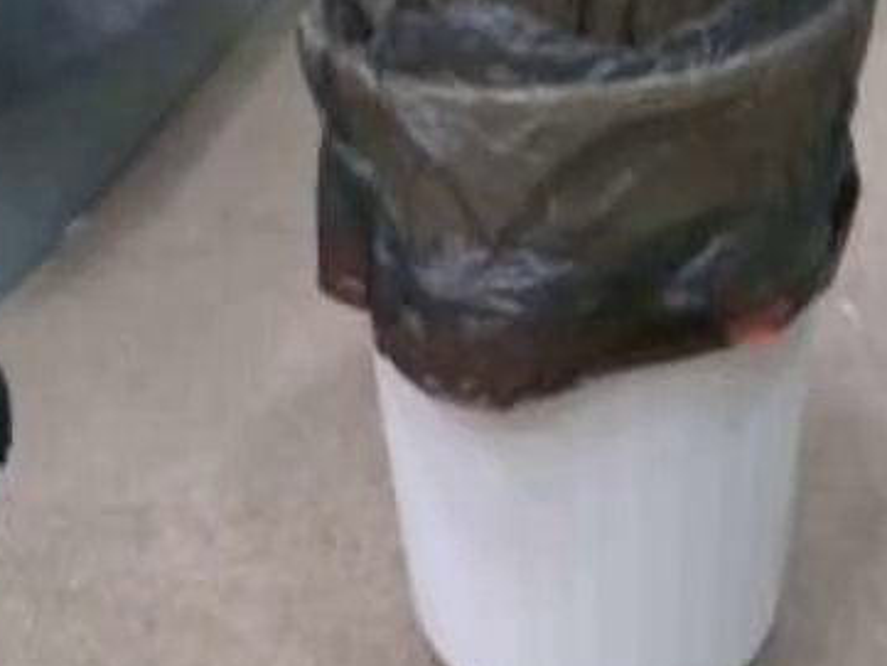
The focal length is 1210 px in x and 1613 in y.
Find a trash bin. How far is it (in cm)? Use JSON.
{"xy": [588, 188], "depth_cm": 45.4}
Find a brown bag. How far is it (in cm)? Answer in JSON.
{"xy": [581, 84], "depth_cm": 44.6}
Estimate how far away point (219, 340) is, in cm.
91.2
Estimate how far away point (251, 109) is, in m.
1.280
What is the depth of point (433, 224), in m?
0.491
